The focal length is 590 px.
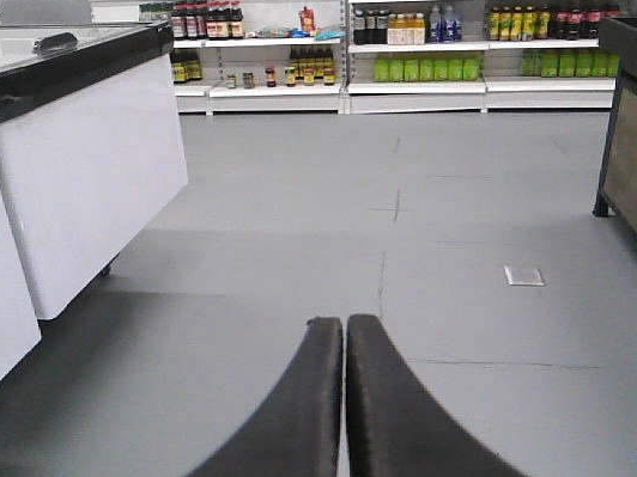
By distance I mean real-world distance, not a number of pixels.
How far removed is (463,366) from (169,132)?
43.34 inches

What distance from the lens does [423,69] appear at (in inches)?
153.28

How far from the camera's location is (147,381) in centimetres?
159.8

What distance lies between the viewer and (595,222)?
2.285 m

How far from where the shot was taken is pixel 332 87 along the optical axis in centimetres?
392.9

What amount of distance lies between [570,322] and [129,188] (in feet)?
4.275

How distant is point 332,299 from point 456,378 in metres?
0.506

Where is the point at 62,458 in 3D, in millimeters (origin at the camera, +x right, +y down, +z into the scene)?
(-573, 494, 1383)

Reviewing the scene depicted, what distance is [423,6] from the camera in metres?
3.846

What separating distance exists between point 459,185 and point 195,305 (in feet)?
4.502

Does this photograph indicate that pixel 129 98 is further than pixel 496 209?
No

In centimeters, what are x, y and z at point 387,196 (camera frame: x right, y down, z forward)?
(30.7, -18.8, 262.0)

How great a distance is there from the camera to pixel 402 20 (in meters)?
3.696

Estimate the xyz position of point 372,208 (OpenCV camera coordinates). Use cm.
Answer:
(23.2, -12.8, 251.0)

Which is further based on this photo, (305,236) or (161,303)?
(305,236)

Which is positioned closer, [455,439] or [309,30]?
[455,439]

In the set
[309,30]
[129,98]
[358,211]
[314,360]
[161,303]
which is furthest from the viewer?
[309,30]

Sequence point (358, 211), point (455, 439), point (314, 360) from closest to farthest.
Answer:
point (455, 439) < point (314, 360) < point (358, 211)

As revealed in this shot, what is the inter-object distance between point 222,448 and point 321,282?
6.304 ft

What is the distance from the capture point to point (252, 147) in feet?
11.049

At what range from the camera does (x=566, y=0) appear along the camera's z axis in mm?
3678

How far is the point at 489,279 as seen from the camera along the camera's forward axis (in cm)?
195.7

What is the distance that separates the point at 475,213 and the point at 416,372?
1.043 metres
